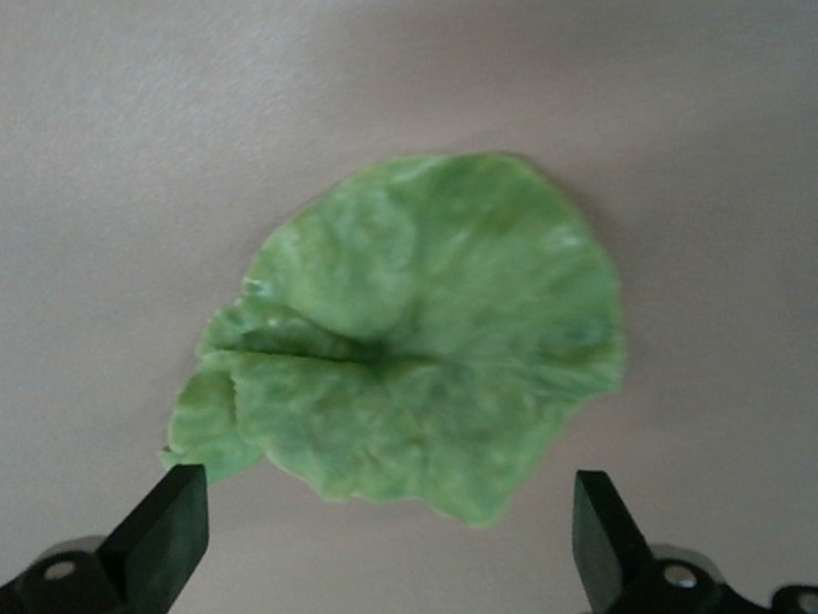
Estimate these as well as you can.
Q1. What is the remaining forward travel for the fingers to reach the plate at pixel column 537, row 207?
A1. Not in frame.

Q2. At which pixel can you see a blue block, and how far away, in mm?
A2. Not in this picture.

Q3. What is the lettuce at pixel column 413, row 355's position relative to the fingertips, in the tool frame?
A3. Right: 5 millimeters, up: 34 millimeters, forward: 23 millimeters.

